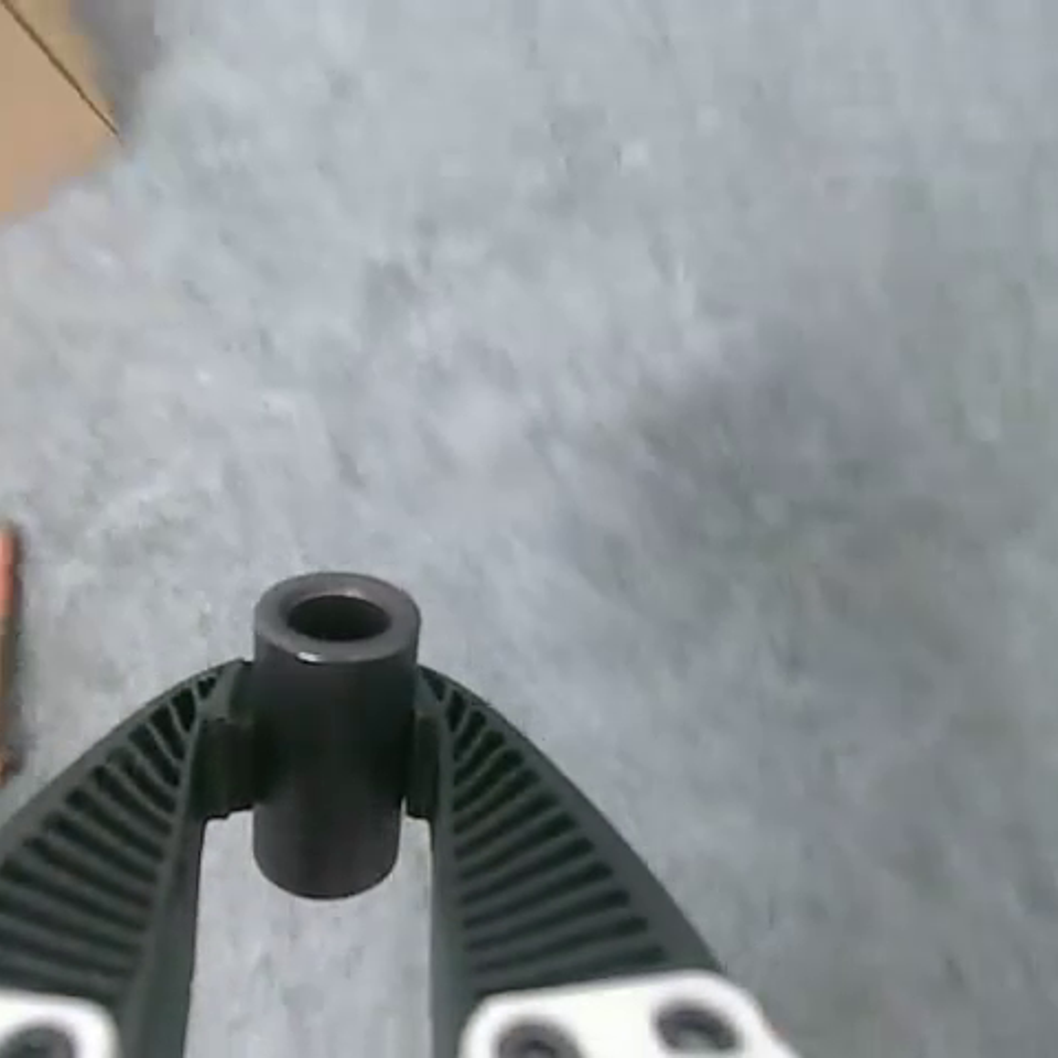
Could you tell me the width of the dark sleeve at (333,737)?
1.8 cm.

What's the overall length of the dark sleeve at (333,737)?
4.2 cm.

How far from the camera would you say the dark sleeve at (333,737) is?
11.5 cm.

